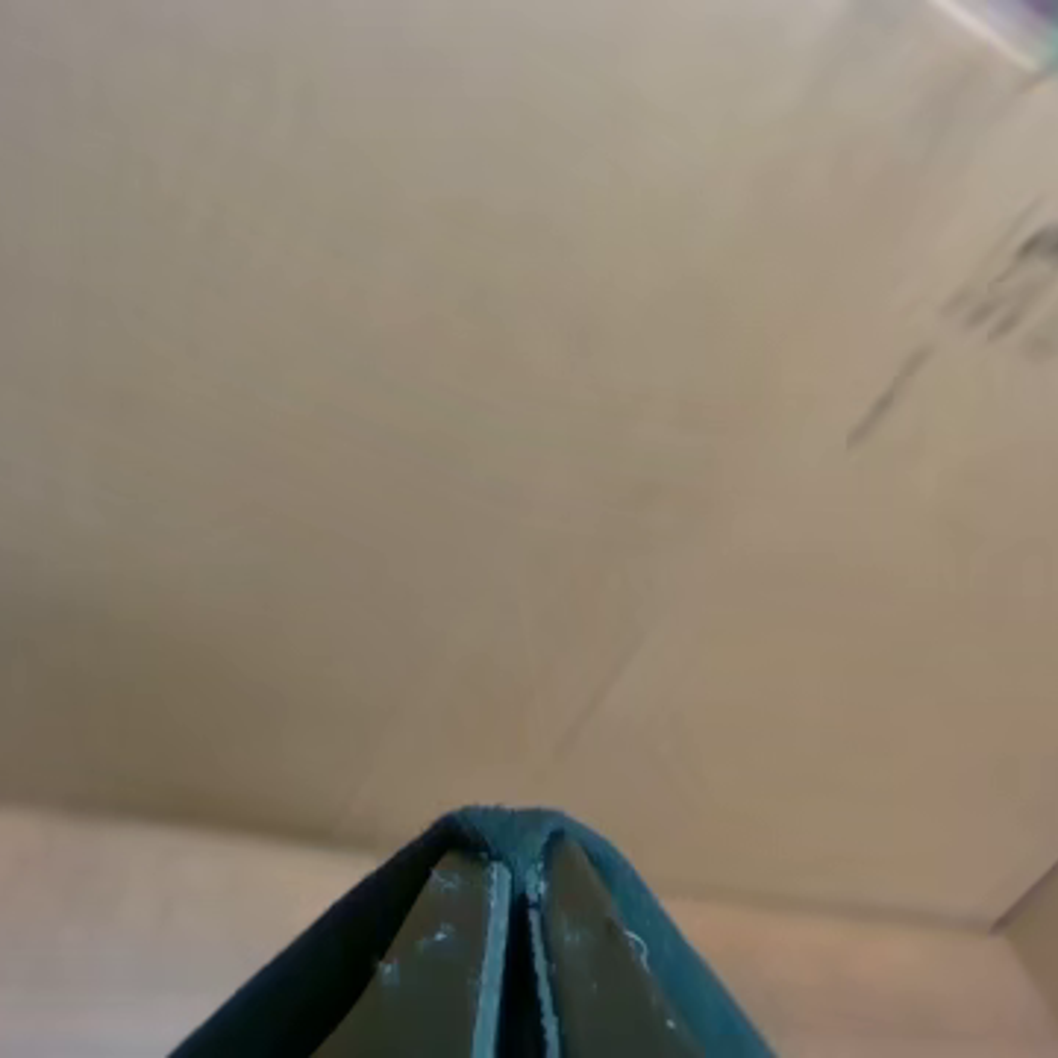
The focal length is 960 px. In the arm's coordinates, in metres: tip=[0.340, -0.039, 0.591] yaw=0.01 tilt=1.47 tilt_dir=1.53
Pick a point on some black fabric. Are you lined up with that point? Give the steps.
Black fabric: pixel (512, 841)
Spot straight below the gripper: below the picture
Gap right in the picture: about -0.005 m
Gap up in the picture: about -0.006 m, after correcting for the viewing angle (in raw pixels, the point is above the landing spot)
Picture right, in the arm's axes = (cos(yaw), sin(yaw)) = (cos(0.01), sin(0.01)) = (1.000, 0.010)
Picture up, in the arm's axes = (-sin(yaw), cos(yaw)) = (-0.010, 1.000)
Move = gap right * picture right + gap up * picture up = -0.005 * (1.000, 0.010) + (-0.006) * (-0.010, 1.000) = (-0.005, -0.006) m
New position = tip + move = (0.340, -0.039) + (-0.005, -0.006) = (0.335, -0.045) m
Distance to move = sqrt((-0.005)^2 + (-0.006)^2) = 0.008 m
Lined up (within 0.02 m)? 0.008 < 0.02, so yes
